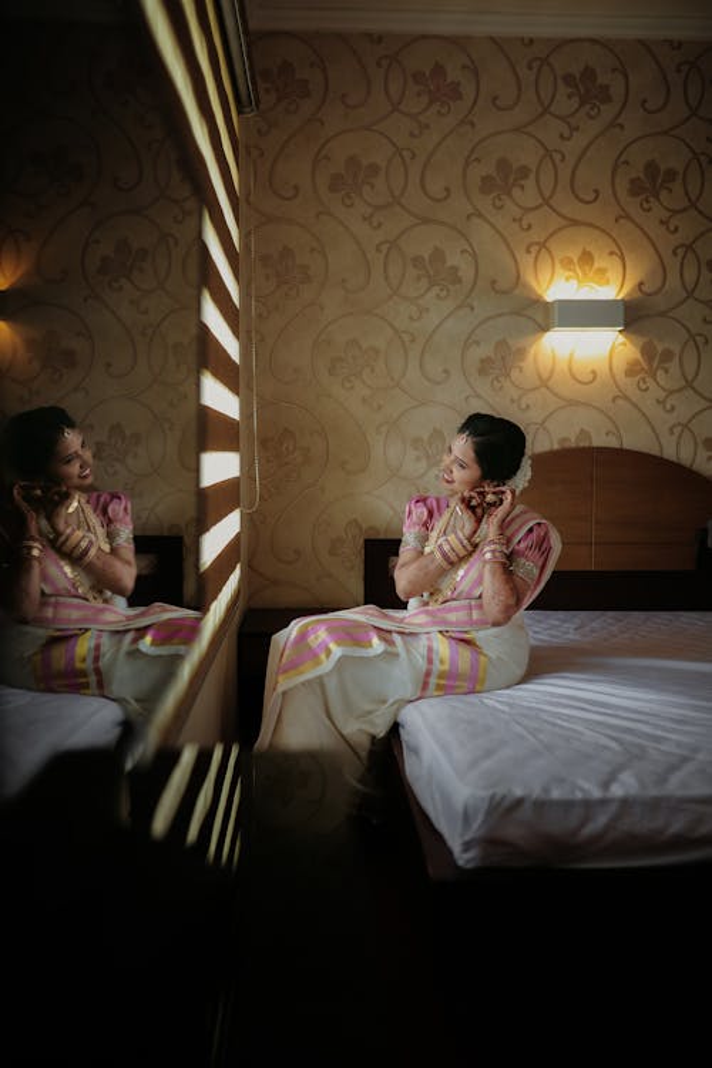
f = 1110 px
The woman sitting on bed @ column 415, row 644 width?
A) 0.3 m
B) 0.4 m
B
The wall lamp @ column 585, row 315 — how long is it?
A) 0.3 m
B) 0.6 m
A
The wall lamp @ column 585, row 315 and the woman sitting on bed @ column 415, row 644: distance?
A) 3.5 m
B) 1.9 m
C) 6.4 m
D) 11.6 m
B
